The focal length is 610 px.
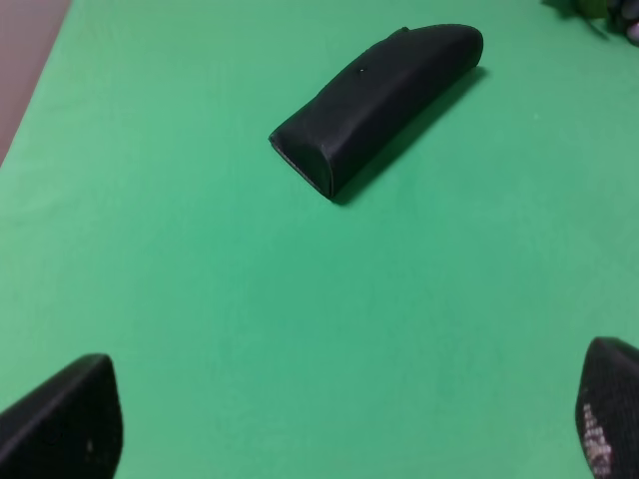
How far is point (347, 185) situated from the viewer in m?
0.431

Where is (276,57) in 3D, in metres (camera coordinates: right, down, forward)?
(-0.035, -0.149, 0.506)

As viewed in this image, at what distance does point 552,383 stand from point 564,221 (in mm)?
117

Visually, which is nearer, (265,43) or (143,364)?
(143,364)

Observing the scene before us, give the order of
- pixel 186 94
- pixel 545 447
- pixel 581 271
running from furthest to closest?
pixel 186 94 > pixel 581 271 > pixel 545 447

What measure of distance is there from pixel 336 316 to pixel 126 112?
23.9 centimetres

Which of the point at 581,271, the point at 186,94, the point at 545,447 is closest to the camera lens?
the point at 545,447

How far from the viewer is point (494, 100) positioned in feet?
1.555

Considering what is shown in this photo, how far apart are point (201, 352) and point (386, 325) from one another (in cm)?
11.3

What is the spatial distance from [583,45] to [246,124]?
28.8 centimetres

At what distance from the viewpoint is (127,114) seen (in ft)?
1.554

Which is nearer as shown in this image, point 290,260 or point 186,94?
point 290,260

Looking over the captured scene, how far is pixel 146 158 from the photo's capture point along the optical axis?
44.9 centimetres

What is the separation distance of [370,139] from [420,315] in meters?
0.128

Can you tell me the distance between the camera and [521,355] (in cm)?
35.9

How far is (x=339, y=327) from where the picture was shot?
0.371 metres

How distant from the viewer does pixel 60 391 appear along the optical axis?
9.1 cm

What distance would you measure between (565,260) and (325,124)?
183mm

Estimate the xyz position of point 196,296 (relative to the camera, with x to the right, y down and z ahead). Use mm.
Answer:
(-77, 38, 384)

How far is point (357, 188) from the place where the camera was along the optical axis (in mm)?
430

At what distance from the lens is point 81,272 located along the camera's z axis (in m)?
0.396

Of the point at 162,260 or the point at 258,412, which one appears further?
the point at 162,260

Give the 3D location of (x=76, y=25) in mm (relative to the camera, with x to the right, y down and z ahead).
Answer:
(-210, -184, 533)
